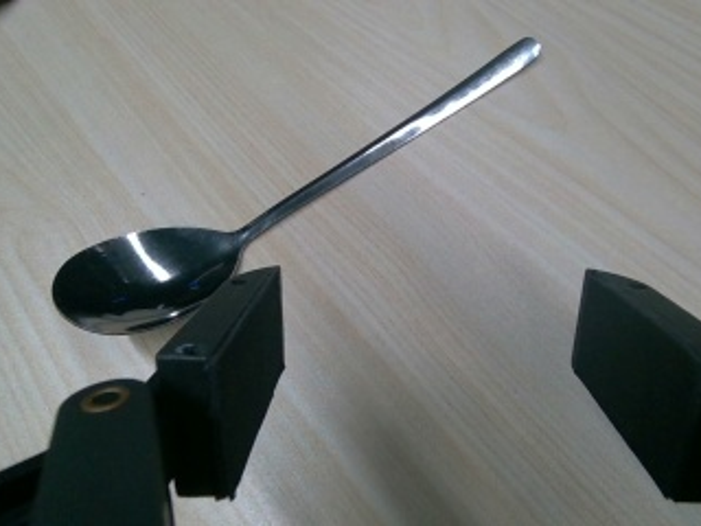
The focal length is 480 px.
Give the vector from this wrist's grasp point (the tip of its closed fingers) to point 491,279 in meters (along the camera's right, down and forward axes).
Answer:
(0.028, -0.001, 0.035)

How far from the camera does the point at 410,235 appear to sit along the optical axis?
0.508 feet

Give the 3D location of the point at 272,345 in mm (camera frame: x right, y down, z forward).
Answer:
(-15, 16, 95)

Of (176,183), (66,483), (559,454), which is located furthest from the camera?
(176,183)

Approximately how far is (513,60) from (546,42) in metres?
0.018

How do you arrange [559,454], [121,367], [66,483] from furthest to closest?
1. [121,367]
2. [559,454]
3. [66,483]

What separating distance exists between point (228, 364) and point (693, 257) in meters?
0.146

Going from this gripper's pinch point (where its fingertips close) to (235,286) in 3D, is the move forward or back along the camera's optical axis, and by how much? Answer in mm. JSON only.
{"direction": "back", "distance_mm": 21}

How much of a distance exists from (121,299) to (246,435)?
0.073 m

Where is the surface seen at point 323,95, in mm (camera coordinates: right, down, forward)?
(-10, -63, 181)

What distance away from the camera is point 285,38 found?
19.3 cm

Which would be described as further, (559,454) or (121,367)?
(121,367)

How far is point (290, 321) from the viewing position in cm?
14.7

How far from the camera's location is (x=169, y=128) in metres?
0.180

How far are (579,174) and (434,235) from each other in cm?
5.6

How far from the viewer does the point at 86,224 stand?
167mm

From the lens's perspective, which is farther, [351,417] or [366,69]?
[366,69]

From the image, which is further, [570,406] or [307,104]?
[307,104]

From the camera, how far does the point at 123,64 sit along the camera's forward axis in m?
0.195

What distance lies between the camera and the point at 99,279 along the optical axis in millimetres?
136

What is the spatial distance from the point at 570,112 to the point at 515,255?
0.062m

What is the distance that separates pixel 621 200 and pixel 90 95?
0.199m

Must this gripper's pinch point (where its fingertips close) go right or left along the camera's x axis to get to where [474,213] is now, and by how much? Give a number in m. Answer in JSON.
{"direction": "right", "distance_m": 0.025}

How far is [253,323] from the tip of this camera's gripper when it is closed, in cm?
4.4

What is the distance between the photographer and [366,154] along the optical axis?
0.168 meters

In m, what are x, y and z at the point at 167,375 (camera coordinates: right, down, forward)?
(-0.025, 0.016, 0.068)

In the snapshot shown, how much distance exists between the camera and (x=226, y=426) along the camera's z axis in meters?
0.071
